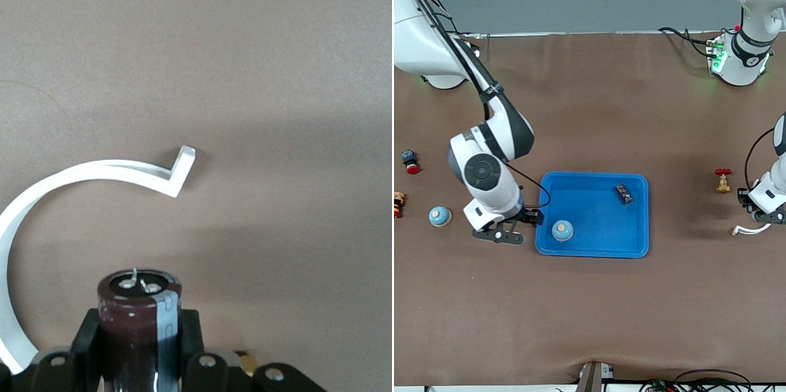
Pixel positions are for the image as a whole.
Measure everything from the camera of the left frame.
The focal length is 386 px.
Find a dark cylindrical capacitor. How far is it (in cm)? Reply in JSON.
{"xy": [136, 340], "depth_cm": 13.1}
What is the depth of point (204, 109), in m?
0.228
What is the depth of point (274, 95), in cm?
22.5
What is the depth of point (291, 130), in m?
0.228
